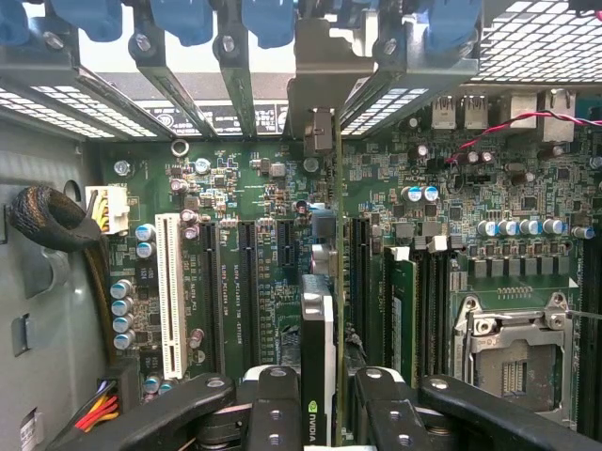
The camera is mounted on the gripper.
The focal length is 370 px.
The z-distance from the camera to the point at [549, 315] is 21.8 cm.
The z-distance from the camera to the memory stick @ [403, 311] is 19.1 cm.
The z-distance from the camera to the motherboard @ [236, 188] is 20.1 cm.
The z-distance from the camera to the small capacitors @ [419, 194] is 20.2 cm.
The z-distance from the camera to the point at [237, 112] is 14.4 cm.
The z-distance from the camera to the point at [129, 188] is 19.5 cm.
